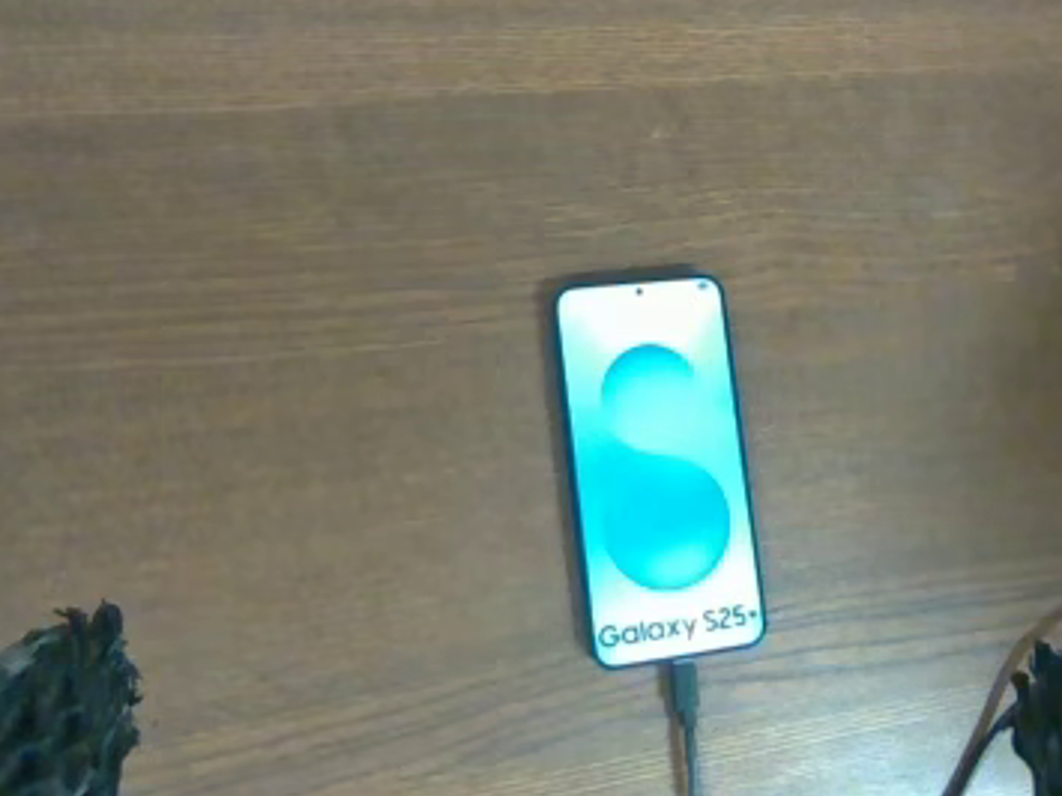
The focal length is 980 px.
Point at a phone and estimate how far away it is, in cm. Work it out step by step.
Position in the image: (656, 441)
Edge pixels: (636, 283), (681, 657)
Size in pixels = √((681 - 636)² + (657 - 283)²) = 377 px
Actual size ≈ 15.7 cm
Distance = focal length × actual size / size in pixels = 980 × 15.7 / 377 = 40.8 cm
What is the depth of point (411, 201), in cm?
40.9
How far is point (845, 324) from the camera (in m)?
0.45
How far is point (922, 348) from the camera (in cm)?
45.2
